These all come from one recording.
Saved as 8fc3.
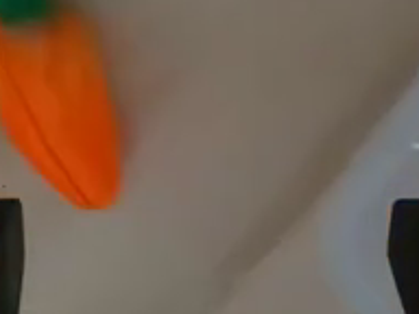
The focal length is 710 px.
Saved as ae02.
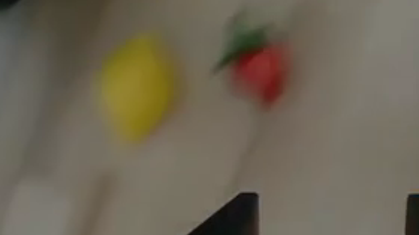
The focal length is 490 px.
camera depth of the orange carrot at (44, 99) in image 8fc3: 22.1 centimeters
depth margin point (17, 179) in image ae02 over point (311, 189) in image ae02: 5.2 centimeters
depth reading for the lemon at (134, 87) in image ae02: 28.1 centimeters
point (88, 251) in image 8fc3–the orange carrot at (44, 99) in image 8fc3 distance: 7.0 centimeters
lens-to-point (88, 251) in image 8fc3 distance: 26.5 centimeters
